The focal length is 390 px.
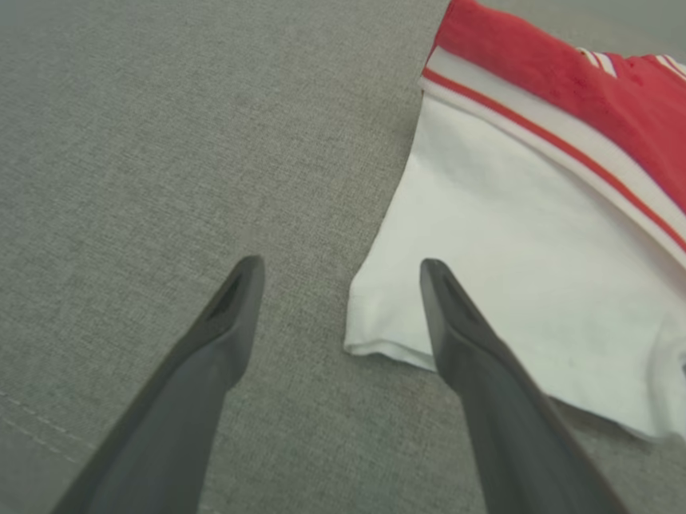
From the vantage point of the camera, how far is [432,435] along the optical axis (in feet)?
0.414

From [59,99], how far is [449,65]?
177 millimetres

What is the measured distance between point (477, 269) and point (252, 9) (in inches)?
8.36

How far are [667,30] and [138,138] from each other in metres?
0.784

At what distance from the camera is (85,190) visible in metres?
0.150

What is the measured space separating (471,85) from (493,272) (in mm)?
77

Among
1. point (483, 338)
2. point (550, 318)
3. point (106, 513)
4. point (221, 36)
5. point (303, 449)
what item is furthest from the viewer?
point (221, 36)

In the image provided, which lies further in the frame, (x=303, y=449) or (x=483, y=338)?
(x=303, y=449)

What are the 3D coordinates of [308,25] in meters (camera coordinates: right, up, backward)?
(-0.021, 0.142, -0.234)

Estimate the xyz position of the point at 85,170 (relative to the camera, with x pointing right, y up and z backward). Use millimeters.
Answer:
(-106, 36, -155)

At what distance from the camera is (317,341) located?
135 mm

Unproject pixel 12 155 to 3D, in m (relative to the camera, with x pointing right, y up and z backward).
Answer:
(-0.139, 0.043, -0.155)

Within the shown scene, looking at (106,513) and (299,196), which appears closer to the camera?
(106,513)

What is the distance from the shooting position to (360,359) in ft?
0.438

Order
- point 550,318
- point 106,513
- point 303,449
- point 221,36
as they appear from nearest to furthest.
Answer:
1. point 106,513
2. point 303,449
3. point 550,318
4. point 221,36

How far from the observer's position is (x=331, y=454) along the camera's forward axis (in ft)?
0.395

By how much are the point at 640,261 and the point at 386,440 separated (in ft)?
0.385

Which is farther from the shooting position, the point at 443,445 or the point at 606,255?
the point at 606,255

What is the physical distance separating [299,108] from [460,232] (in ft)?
0.320

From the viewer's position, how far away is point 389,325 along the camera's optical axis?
0.439 feet

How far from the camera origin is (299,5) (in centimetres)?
24.8

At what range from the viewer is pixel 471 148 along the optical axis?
0.165 meters

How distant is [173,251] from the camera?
14.3 cm
